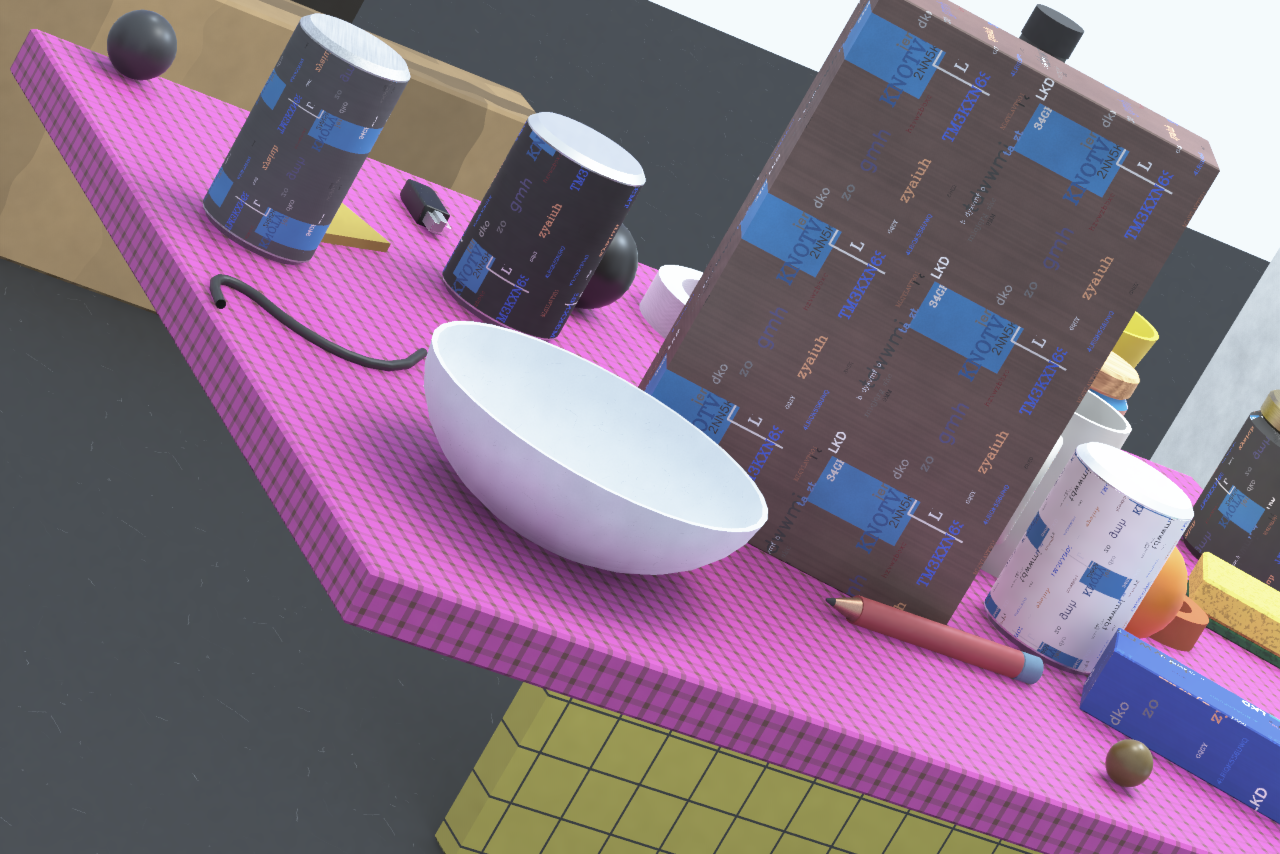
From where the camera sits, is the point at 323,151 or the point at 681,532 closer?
the point at 681,532

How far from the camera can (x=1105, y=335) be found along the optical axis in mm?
2674

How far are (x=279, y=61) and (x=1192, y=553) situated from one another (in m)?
0.747

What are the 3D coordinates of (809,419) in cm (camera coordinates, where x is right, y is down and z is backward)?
(8.9, -0.4, -268.9)

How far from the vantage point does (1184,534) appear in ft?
10.383

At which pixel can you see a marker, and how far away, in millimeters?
(939, 638), 2699 millimeters

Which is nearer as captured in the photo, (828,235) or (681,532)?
(681,532)

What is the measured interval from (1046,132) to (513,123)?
2.853 meters

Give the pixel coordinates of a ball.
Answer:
[1129, 763]

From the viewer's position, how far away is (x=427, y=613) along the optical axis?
2.398 meters

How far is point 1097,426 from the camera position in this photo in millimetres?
2868

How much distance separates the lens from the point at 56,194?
5313mm

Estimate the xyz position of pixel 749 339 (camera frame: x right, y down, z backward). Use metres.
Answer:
(0.057, -0.046, -2.676)

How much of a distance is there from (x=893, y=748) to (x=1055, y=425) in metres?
0.240

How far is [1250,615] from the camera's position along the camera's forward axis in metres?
3.021

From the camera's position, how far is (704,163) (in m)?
7.280

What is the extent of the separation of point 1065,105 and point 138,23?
55.9 centimetres

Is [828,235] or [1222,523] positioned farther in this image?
[1222,523]

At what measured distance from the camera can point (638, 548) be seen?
2490mm
